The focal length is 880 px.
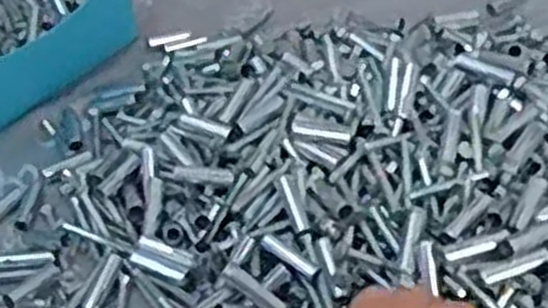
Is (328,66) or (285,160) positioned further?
(328,66)

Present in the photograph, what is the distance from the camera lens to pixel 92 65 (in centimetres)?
70.7

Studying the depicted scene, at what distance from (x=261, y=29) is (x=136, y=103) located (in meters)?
0.14

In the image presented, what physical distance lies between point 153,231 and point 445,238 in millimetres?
178

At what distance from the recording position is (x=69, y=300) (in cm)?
53.7

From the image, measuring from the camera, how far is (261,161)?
0.58m

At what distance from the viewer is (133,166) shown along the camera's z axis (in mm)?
593

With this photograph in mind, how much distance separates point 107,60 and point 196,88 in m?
0.11

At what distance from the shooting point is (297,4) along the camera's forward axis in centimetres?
79.1

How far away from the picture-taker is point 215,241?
1.808 ft

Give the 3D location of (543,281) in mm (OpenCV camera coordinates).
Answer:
(145, 69, 508)

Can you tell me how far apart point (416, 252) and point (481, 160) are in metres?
0.08

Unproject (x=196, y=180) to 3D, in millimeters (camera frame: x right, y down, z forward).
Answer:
(-52, 17, 582)

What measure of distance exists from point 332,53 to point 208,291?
216mm

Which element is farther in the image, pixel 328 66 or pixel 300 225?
pixel 328 66

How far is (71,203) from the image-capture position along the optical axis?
1.928ft

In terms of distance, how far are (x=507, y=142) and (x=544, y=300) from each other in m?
0.12

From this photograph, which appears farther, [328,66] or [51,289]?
[328,66]

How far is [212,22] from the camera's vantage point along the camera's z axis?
77.0cm

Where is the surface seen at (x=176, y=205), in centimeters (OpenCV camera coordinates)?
(-6.4, 3.4, 57.2)

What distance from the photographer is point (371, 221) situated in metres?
0.56
